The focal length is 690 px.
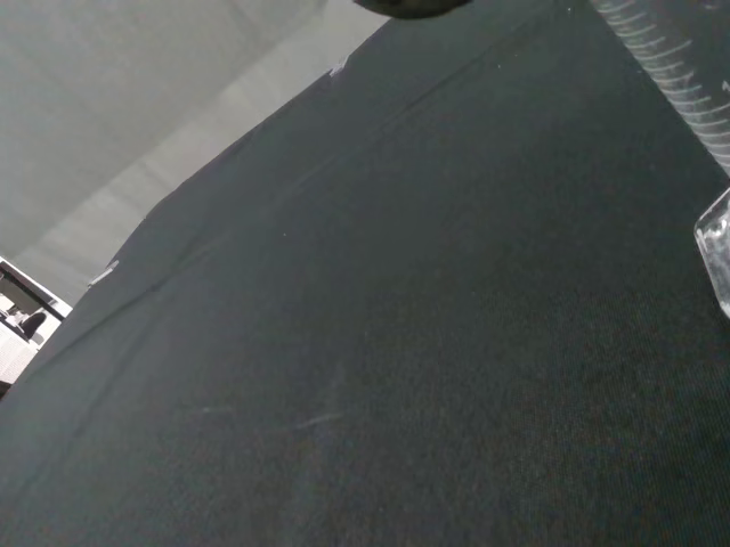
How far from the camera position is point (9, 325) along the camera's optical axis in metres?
3.157

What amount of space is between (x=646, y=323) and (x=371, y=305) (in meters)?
0.125

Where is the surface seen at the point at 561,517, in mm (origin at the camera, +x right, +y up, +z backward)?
(40, -51, -146)

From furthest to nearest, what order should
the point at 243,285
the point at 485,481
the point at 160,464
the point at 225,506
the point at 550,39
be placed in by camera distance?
the point at 243,285 > the point at 550,39 > the point at 160,464 > the point at 225,506 > the point at 485,481

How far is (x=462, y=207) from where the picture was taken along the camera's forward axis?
0.284 m

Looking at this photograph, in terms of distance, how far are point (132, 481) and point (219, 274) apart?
176 mm

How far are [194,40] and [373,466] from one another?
144.4 centimetres

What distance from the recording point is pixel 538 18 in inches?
15.35

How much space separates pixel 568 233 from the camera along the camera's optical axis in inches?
8.63

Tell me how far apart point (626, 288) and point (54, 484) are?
1.073 feet

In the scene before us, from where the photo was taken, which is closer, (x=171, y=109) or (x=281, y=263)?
(x=281, y=263)

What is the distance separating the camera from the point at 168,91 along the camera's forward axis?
156.8 cm

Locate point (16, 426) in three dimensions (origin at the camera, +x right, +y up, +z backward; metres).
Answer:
(-0.266, -0.116, -0.532)

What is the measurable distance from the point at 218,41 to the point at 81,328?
1007 millimetres

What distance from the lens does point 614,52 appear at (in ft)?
0.959

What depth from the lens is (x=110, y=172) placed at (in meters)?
1.721

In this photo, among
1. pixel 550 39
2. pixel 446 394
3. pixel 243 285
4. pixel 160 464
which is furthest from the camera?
pixel 243 285

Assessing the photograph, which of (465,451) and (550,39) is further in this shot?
(550,39)

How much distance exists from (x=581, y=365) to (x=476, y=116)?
7.94 inches

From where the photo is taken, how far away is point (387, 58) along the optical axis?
588mm

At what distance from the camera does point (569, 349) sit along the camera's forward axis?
181 mm

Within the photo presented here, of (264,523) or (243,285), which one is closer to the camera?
(264,523)

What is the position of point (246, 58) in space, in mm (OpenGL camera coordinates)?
(-259, 464, -1499)
